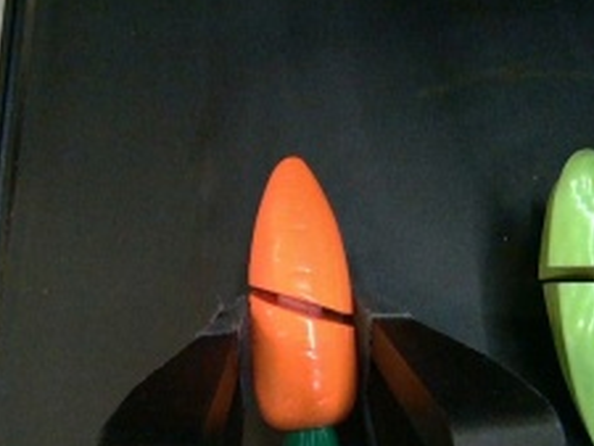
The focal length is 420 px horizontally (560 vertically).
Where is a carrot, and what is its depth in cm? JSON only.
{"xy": [299, 281], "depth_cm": 12.8}
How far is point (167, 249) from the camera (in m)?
0.182
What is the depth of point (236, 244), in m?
0.176
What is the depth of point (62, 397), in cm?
17.4
